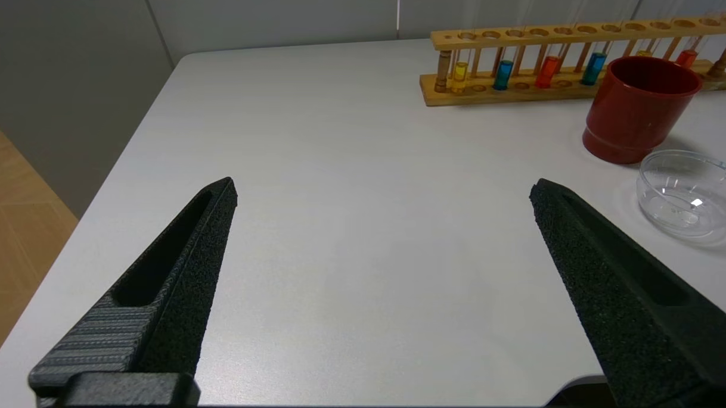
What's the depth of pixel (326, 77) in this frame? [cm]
57.4 cm
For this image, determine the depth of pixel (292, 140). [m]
0.473 m
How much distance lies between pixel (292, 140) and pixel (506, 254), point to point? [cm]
27.8 cm
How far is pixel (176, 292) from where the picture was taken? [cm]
8.1 cm
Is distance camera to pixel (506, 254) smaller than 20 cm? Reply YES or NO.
NO
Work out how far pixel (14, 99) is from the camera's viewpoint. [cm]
72.1 cm
